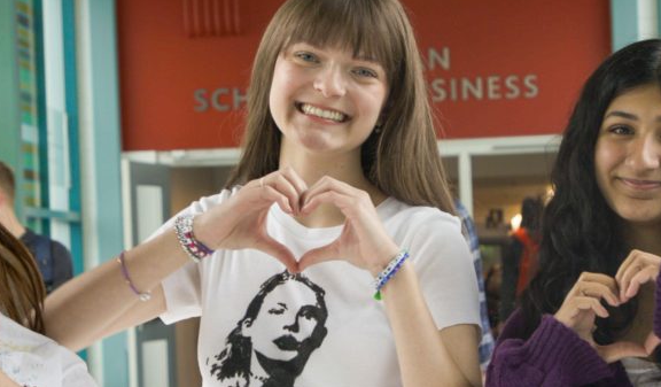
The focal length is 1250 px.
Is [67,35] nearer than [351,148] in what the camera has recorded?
No

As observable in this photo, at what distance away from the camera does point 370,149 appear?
5.95 ft

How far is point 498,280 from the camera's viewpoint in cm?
958

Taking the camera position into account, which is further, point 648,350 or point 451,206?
point 451,206

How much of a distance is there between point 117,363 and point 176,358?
1108 mm

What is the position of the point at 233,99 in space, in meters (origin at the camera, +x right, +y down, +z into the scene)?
(-0.75, -0.72, 9.69)

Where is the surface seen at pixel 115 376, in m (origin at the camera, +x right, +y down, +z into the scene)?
(-1.64, 1.39, 9.48)

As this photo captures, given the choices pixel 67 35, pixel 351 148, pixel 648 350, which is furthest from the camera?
pixel 67 35

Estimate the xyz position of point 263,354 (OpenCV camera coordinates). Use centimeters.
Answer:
(-9, 22, 167)

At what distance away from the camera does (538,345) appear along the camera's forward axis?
146 centimetres

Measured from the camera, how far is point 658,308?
1.44 meters

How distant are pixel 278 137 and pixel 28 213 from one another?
6549mm

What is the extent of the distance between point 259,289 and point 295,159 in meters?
0.20

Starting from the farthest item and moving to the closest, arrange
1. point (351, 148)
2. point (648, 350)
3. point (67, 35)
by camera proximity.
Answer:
1. point (67, 35)
2. point (351, 148)
3. point (648, 350)

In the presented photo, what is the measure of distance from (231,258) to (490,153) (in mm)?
8230

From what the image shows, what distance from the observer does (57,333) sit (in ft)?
5.44

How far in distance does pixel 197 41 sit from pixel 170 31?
0.76ft

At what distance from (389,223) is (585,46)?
8.33 metres

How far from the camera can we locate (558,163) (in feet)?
5.54

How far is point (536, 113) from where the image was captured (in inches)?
383

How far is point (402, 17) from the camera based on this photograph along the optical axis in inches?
69.8

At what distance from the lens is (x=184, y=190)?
1150 centimetres

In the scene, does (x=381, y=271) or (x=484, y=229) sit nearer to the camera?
(x=381, y=271)
